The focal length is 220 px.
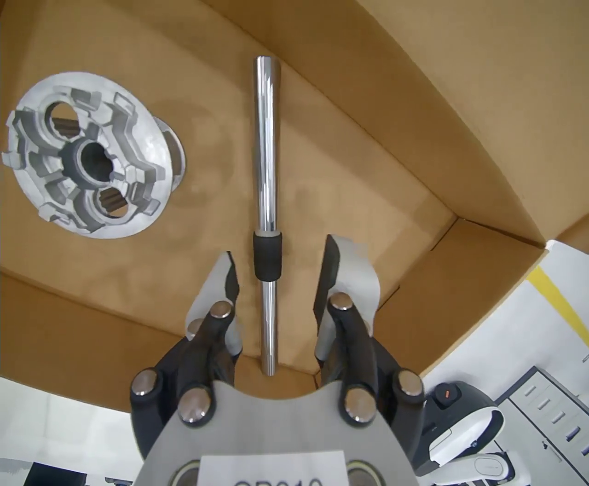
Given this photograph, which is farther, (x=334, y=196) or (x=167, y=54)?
(x=334, y=196)

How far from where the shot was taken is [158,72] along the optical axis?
0.341 ft

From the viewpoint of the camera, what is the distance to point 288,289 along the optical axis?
0.178 metres

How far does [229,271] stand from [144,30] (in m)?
0.124

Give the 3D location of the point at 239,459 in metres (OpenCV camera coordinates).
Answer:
(-0.011, 0.047, 0.048)

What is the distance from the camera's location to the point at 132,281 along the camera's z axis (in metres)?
0.158

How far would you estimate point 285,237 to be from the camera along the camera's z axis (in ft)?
0.512

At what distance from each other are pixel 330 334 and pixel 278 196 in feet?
0.292

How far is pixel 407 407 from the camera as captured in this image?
64 millimetres

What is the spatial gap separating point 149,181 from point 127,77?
2.74 inches

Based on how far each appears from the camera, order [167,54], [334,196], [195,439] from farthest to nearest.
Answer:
[334,196] > [167,54] > [195,439]

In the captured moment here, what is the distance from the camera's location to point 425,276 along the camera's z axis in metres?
0.177

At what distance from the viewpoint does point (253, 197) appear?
14.4cm

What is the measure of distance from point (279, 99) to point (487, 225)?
16.4 centimetres

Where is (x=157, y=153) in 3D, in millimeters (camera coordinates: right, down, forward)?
(-50, -34, 81)

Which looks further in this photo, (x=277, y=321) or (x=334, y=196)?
(x=277, y=321)

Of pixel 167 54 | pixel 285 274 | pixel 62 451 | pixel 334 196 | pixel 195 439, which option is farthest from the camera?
pixel 62 451

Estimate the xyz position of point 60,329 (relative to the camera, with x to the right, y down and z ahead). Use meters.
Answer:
(-0.153, 0.056, 0.139)

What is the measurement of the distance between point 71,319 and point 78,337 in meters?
0.016

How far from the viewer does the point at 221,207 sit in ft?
0.457

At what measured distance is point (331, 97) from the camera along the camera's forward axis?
122 mm

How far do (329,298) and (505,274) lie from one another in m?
0.126

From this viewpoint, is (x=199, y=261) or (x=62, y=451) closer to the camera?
(x=199, y=261)
